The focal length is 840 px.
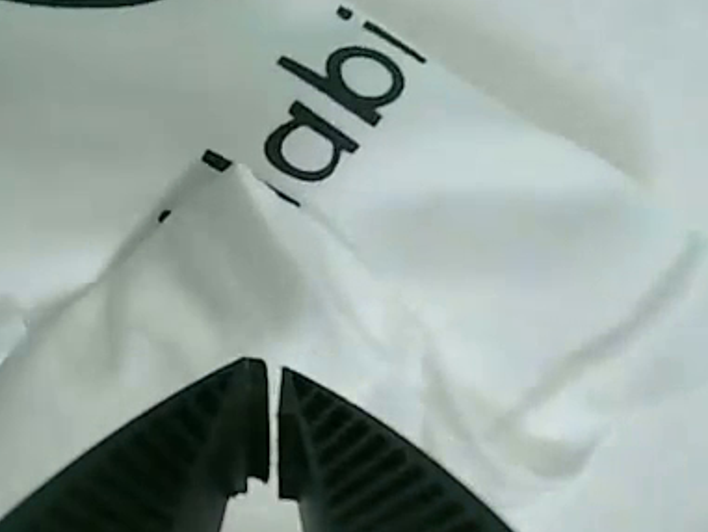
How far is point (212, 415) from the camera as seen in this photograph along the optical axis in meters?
0.116

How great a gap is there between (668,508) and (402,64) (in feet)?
0.371

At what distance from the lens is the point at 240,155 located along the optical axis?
15.9 centimetres

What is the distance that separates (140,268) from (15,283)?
0.94 inches

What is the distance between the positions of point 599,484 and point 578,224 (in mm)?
59

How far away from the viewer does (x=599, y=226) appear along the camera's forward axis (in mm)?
168

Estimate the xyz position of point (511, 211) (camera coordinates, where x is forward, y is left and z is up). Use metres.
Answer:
(0.163, -0.030, 0.011)

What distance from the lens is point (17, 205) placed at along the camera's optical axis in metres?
0.156

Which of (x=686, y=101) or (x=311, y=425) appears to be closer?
(x=311, y=425)

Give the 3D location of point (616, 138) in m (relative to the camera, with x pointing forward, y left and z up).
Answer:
(0.168, -0.051, 0.025)

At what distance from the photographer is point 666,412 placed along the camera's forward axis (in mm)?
183

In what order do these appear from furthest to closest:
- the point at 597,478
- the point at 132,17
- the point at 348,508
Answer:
the point at 597,478
the point at 132,17
the point at 348,508

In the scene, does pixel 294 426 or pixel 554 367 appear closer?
pixel 294 426

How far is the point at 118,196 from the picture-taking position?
158mm

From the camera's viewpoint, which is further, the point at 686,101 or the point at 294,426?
the point at 686,101

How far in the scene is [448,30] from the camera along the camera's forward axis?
16.0 centimetres

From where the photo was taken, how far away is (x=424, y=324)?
0.544 feet

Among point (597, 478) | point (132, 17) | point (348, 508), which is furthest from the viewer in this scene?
point (597, 478)

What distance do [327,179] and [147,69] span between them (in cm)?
3.9

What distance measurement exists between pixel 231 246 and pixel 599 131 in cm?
7.5

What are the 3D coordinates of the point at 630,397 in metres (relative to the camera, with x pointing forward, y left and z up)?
(0.179, -0.058, -0.027)

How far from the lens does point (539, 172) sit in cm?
16.3
